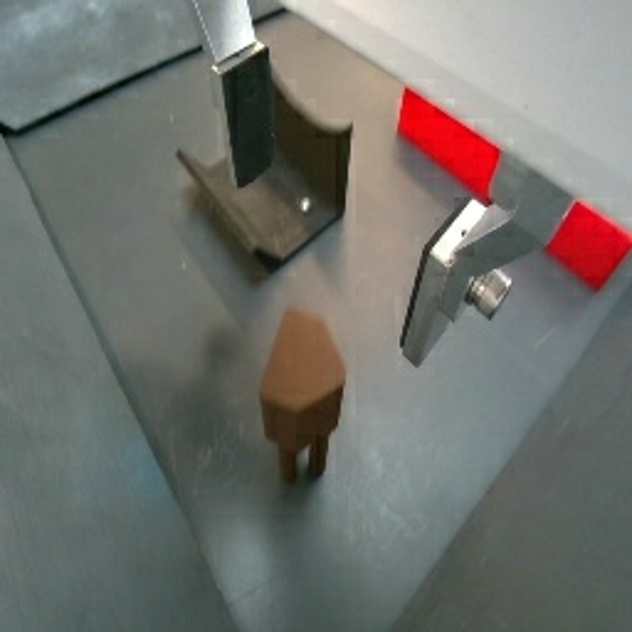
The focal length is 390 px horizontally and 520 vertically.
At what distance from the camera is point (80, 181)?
0.386m

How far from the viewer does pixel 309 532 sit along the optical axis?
24.5 centimetres

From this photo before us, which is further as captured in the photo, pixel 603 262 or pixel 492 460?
pixel 603 262

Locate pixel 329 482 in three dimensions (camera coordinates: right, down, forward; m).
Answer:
(0.014, 0.084, 0.259)

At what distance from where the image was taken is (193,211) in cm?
36.9

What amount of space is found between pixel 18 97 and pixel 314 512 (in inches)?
17.75

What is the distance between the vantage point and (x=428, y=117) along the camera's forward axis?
0.391 meters

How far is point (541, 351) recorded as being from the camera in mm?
306

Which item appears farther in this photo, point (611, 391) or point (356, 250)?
point (356, 250)

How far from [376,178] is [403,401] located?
187 mm

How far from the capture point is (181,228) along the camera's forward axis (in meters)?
0.359

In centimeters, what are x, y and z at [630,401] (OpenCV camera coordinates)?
(20.4, 4.1, 24.2)

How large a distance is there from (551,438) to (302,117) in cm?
27.4

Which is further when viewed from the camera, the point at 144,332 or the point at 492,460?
the point at 144,332

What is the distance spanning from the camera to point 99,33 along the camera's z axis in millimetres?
444

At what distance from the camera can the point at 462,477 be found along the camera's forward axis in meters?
0.261

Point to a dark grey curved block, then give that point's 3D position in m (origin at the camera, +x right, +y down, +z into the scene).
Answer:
(280, 181), at (-0.028, -0.099, 0.378)

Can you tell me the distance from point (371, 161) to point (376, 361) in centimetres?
18.3
